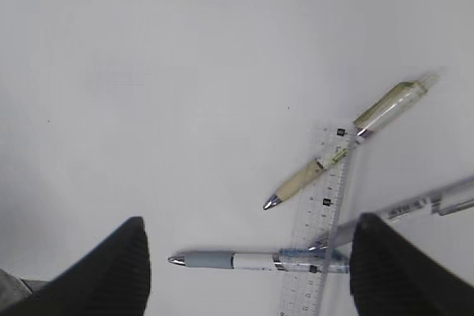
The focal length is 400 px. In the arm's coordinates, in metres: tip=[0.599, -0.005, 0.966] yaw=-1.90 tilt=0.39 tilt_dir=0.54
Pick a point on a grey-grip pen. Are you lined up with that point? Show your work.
Grey-grip pen: at (250, 260)
Where the gripper would land: (317, 136)
Offset right in the picture ≈ -0.046 m
Offset up in the picture ≈ -0.096 m
Picture right, in the arm's axes = (cos(yaw), sin(yaw)) = (cos(-1.90), sin(-1.90)) = (-0.323, -0.946)
Picture up, in the arm's axes = (-sin(yaw), cos(yaw)) = (0.946, -0.323)
Move = offset right × picture right + offset up × picture up = -0.046 × (-0.323, -0.946) + (-0.096) × (0.946, -0.323) = (-0.076, 0.075) m
New position = tip + move = (0.599, -0.005) + (-0.076, 0.075) = (0.523, 0.070) m
Length of the move = √((-0.076)² + 0.075²) = 0.107 m
Lined up (within 0.02 m)? 0.107 ≥ 0.02, so no
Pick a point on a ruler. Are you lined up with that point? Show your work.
Ruler: at (320, 240)
Where the gripper would land: (317, 136)
Offset right in the picture ≈ 0.006 m
Offset up in the picture ≈ -0.071 m
Picture right, in the arm's axes = (cos(yaw), sin(yaw)) = (cos(-1.90), sin(-1.90)) = (-0.323, -0.946)
Picture up, in the arm's axes = (-sin(yaw), cos(yaw)) = (0.946, -0.323)
Move = offset right × picture right + offset up × picture up = 0.006 × (-0.323, -0.946) + (-0.071) × (0.946, -0.323) = (-0.069, 0.017) m
New position = tip + move = (0.599, -0.005) + (-0.069, 0.017) = (0.530, 0.012) m
Length of the move = √((-0.069)² + 0.017²) = 0.071 m
Lined up (within 0.02 m)? 0.071 ≥ 0.02, so no
